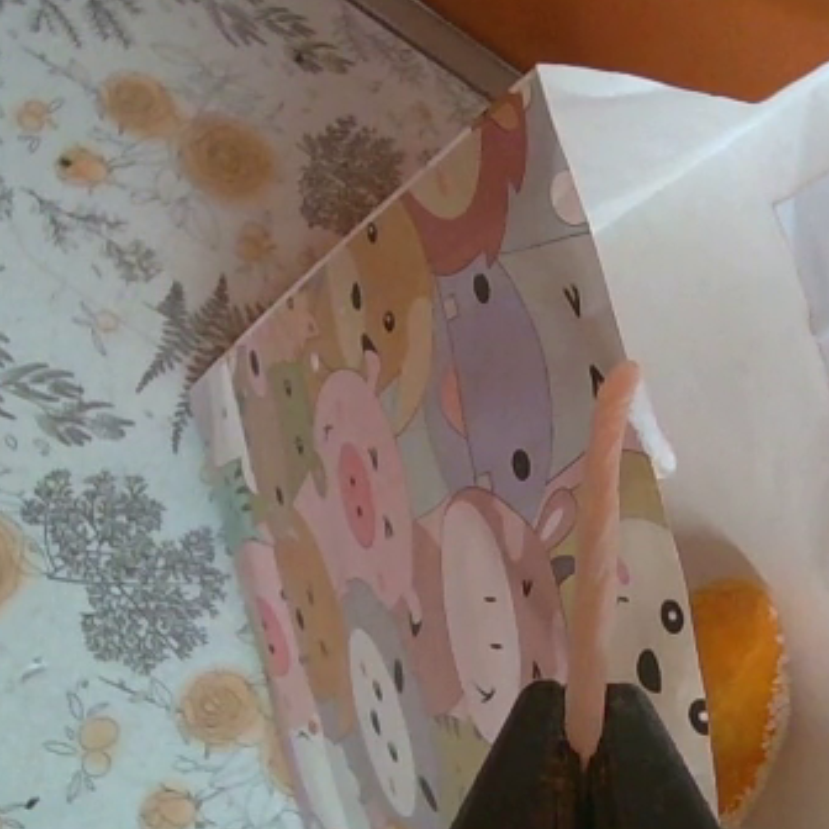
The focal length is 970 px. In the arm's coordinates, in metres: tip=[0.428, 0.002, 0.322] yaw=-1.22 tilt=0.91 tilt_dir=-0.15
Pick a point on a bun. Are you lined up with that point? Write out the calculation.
Bun: at (738, 659)
Going straight down, the gripper lands at: (129, 707)
Gap right in the picture ~ 0.138 m
Gap up in the picture ~ 0.013 m
Picture right, in the arm's axes = (cos(yaw), sin(yaw)) = (cos(-1.22), sin(-1.22)) = (0.344, -0.939)
Picture up, in the arm's axes = (-sin(yaw), cos(yaw)) = (0.939, 0.344)
Move = gap right * picture right + gap up * picture up = 0.138 * (0.344, -0.939) + 0.013 * (0.939, 0.344) = (0.060, -0.125) m
Goal = tip + move = (0.428, 0.002) + (0.060, -0.125) = (0.488, -0.123) m
Length of the move = sqrt(0.060**2 + (-0.125)**2) = 0.139 m
Lined up (within 0.02 m)? 0.139 >= 0.02, so no
